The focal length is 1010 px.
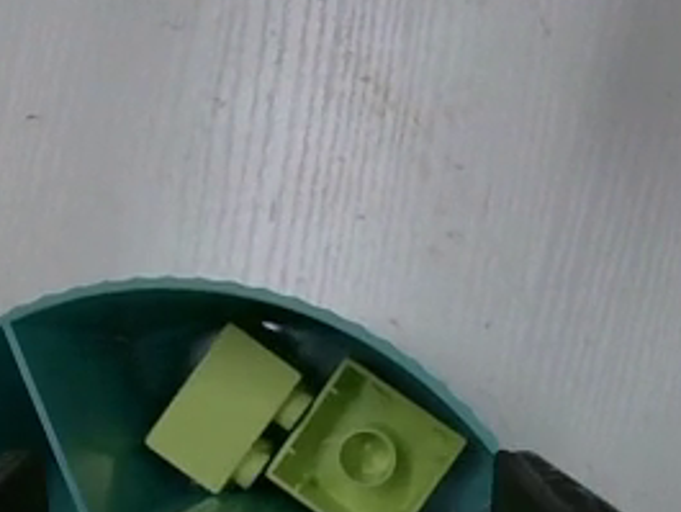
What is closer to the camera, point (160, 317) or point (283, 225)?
point (160, 317)

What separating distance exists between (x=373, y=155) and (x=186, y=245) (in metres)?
0.056

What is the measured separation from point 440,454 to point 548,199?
0.267ft

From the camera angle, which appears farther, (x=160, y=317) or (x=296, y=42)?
(x=296, y=42)

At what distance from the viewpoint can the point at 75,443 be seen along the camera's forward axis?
180mm

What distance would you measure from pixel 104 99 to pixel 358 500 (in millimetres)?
136

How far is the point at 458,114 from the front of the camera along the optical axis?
270 mm

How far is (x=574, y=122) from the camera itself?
0.266 metres

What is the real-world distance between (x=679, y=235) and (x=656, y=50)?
48 millimetres

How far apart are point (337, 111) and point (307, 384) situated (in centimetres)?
8.1

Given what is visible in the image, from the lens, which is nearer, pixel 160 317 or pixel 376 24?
pixel 160 317

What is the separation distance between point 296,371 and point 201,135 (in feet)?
0.295

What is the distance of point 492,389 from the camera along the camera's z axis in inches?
10.28

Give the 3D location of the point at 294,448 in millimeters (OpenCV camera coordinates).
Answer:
(-10, 42, 217)

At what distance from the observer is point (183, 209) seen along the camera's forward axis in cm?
27.7

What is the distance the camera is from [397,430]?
0.218m

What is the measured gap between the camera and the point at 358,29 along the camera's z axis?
0.906 feet

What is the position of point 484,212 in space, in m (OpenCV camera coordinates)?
(0.037, -0.011, 0.266)

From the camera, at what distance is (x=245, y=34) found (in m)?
0.280

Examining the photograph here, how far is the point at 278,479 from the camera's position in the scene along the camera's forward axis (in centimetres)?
21.5

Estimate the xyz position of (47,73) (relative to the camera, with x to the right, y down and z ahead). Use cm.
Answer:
(-8.2, -5.1, 28.6)
